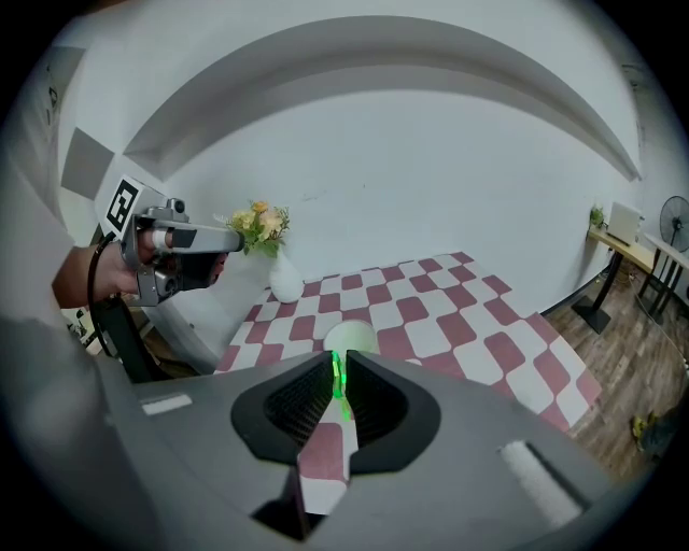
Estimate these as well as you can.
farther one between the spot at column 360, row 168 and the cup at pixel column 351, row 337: spot at column 360, row 168
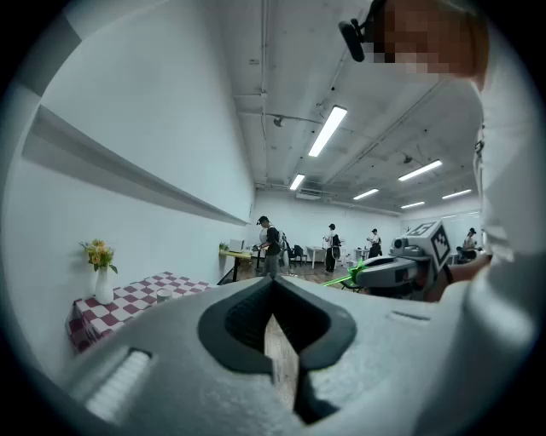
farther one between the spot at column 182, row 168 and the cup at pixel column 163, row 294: spot at column 182, row 168
